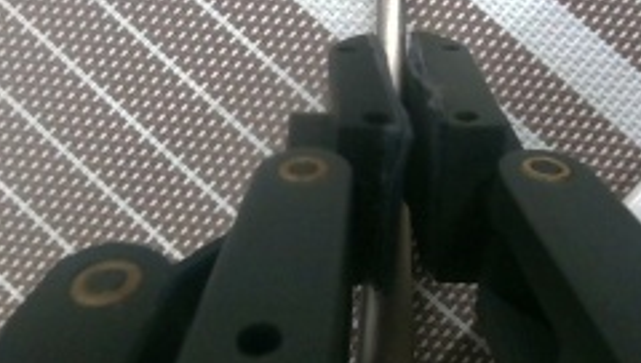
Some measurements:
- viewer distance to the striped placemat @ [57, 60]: 116 millimetres.
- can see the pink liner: No.
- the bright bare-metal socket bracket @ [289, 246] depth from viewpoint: Not visible.
